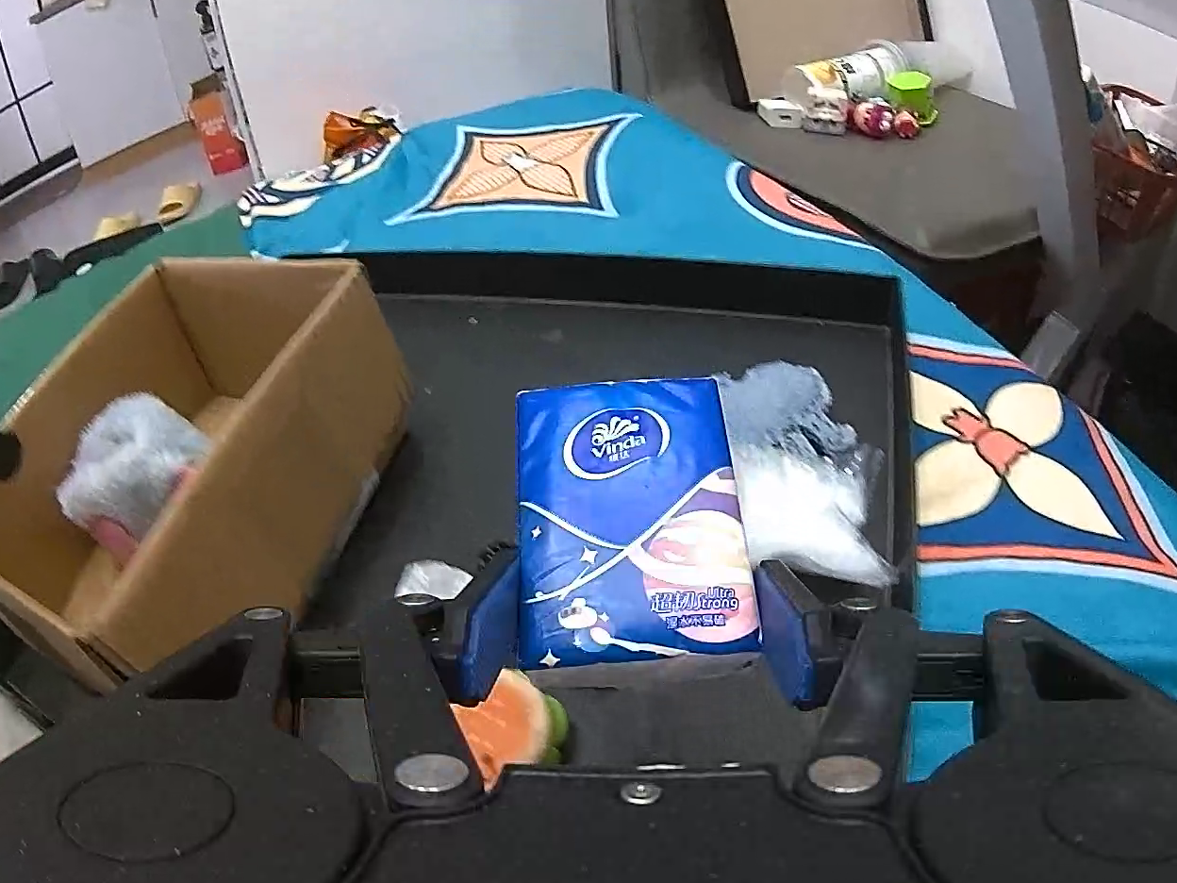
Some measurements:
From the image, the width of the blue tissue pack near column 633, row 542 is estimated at 1.7 inches.
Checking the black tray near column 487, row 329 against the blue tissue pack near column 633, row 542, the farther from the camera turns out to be the black tray.
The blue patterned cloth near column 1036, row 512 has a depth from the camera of 11.0 inches.
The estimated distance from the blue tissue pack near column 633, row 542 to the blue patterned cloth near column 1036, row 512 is 9.3 inches.
